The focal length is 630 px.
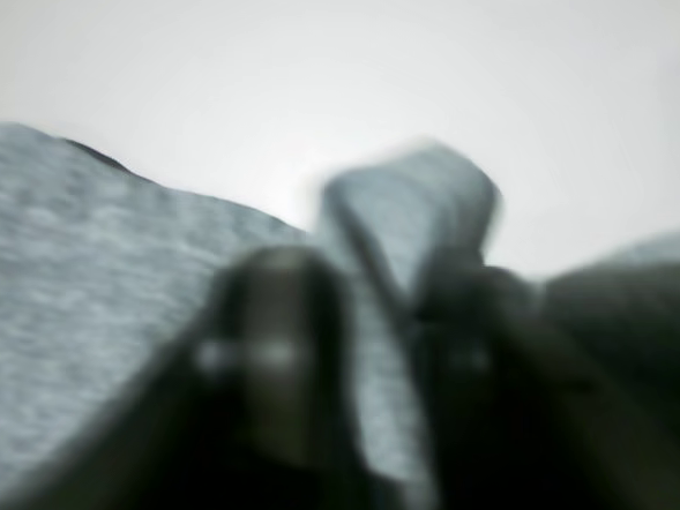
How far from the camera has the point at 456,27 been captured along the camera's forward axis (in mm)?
147

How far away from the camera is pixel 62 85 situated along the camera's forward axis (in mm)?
167

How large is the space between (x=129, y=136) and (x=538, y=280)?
0.342 feet

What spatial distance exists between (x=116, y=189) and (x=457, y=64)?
0.08 metres

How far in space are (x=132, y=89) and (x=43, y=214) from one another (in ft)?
0.13

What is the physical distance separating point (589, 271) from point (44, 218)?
0.12m

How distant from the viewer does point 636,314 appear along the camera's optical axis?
0.12 metres

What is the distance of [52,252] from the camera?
14.7 centimetres

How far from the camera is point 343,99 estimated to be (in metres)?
0.15

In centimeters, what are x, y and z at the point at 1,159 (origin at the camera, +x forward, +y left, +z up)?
(15.7, 8.1, 2.2)

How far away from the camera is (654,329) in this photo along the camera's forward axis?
4.73 inches

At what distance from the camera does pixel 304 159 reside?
0.15 metres

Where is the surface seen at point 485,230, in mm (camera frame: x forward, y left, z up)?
(143, -33, 5)

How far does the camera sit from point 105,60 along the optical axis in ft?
0.54

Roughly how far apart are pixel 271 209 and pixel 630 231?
8.2cm

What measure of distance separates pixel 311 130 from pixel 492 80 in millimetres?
43

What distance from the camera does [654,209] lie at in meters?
0.14

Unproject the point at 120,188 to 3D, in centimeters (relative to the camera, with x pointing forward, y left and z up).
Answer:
(14.9, 5.0, 1.5)
